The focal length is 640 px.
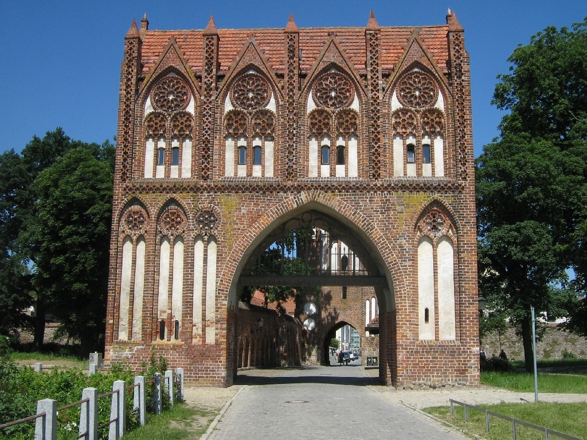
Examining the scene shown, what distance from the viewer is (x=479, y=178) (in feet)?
82.8

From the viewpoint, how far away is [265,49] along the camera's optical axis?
2255 cm

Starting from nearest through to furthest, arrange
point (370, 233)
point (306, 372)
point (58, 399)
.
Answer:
point (58, 399), point (370, 233), point (306, 372)

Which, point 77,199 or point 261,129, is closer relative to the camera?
point 261,129

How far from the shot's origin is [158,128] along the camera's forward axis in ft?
71.2

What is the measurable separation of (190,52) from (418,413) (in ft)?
48.5

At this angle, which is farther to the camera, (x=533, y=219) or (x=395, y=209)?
(x=533, y=219)

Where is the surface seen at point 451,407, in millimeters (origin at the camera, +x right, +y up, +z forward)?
(3300, -3911, 13430)

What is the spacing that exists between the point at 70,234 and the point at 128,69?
992cm

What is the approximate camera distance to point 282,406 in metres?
15.3

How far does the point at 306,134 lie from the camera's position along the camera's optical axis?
2145cm

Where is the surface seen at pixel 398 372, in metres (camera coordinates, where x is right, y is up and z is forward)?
(3.22, -4.66, 19.69)

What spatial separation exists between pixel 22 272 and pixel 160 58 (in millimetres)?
17837

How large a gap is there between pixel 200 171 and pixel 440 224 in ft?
26.1

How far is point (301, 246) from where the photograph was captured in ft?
71.5

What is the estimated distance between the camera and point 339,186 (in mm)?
20906

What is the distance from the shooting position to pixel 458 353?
19719 mm

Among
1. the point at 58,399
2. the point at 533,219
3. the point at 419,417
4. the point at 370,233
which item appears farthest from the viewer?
the point at 533,219

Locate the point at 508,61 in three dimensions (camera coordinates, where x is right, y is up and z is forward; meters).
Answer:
(9.61, 7.10, 28.70)

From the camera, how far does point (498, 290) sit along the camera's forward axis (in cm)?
2447

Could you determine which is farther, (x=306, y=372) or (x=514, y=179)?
(x=306, y=372)

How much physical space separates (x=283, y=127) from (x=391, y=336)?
7759mm

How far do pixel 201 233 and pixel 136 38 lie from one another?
7.26m
